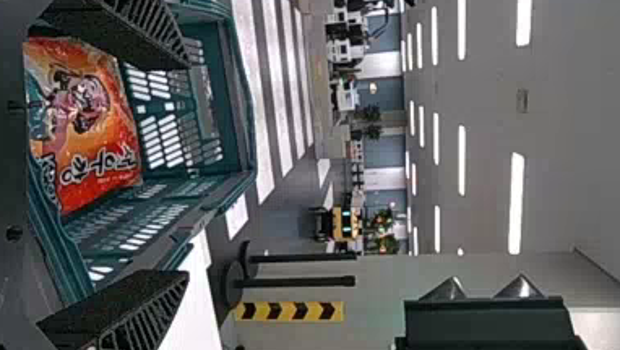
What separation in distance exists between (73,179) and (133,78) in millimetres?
170

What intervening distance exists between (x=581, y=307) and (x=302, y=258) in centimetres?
190.2

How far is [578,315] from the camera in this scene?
7.041 ft

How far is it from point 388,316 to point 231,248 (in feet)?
3.989

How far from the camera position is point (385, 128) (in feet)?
37.093

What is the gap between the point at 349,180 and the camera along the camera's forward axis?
11.582 meters

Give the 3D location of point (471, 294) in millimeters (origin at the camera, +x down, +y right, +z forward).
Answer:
(841, 1138, 2442)

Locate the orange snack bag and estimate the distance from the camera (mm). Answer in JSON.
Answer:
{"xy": [81, 123], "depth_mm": 309}

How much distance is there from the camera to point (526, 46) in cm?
348.6

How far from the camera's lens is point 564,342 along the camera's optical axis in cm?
150.8

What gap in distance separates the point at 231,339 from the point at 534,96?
351.7cm

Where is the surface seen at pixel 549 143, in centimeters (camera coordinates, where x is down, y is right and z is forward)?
(-29.5, 222.7, 317.3)

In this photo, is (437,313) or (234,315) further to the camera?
(234,315)

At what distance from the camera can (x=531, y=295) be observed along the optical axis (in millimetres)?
1678

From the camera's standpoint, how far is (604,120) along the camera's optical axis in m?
2.396

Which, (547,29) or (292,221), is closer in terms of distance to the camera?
(547,29)

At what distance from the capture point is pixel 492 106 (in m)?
4.583
